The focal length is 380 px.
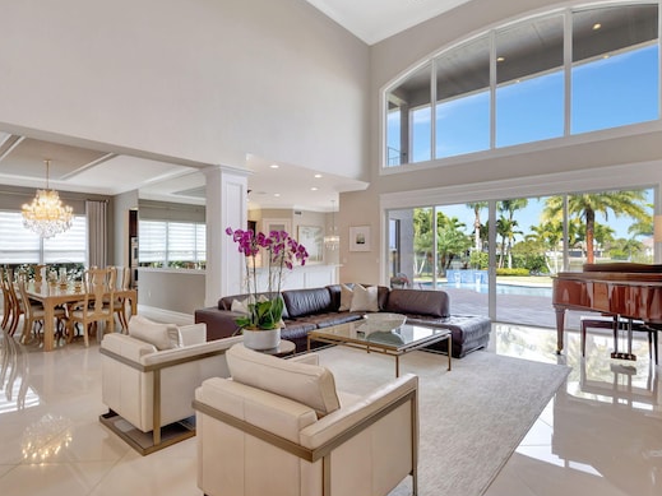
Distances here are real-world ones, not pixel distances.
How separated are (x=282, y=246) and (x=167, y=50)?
384cm

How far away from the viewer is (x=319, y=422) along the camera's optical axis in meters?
1.49

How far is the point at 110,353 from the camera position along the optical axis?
9.03 ft

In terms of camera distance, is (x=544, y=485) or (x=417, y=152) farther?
(x=417, y=152)

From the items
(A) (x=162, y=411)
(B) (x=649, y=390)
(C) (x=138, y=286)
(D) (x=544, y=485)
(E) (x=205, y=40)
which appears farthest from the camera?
(C) (x=138, y=286)

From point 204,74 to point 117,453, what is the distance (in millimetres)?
4859

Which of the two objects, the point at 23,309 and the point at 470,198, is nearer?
the point at 23,309

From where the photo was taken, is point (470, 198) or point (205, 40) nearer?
point (205, 40)

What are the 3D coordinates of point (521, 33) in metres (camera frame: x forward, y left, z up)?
(6.83, -3.35, 3.79)

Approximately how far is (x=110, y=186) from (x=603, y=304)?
387 inches

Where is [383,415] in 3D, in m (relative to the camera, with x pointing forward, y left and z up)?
(1.74, -0.24, -0.76)

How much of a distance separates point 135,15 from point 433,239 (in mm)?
6083

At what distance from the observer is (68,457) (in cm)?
236

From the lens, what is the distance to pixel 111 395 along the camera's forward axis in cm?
276

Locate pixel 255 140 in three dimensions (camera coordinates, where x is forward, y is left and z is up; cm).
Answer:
(611, 121, 171)

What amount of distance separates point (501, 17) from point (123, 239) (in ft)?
30.8

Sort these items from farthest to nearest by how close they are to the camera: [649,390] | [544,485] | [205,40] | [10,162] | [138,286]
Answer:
[138,286], [10,162], [205,40], [649,390], [544,485]

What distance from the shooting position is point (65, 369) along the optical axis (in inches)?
164

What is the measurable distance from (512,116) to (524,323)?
3.68m

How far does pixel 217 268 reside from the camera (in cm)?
575

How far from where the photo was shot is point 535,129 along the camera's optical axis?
6692 mm

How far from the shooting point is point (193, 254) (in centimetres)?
768

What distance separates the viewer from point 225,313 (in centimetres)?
433
